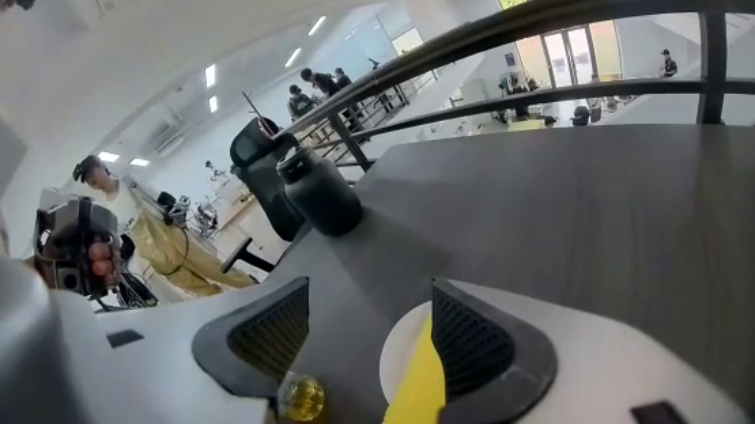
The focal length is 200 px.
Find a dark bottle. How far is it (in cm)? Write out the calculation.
Position in the image: (319, 195)
Opposite edges: (285, 156), (353, 227)
Span in pixels = sqrt((353 - 285)^2 + (227 - 156)^2) = 98 px
Real span ≈ 21.9 cm
Depth = focal length * real span / span in pixels = 200 * 21.9 / 98 = 44.7 cm
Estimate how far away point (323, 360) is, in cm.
25.2
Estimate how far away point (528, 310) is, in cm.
5.2
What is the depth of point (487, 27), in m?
0.345
